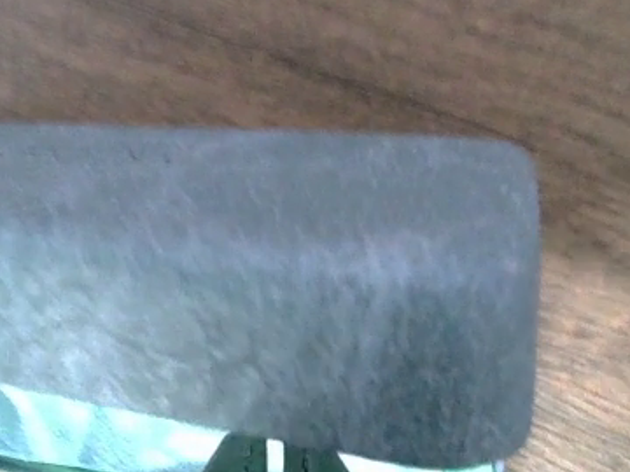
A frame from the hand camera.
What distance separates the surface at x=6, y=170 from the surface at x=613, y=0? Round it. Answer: approx 0.10 metres
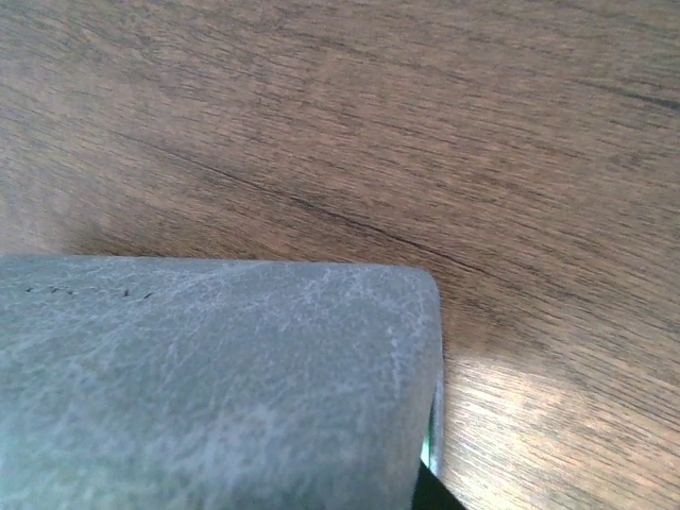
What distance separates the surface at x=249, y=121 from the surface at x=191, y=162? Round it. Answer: approx 0.02 metres
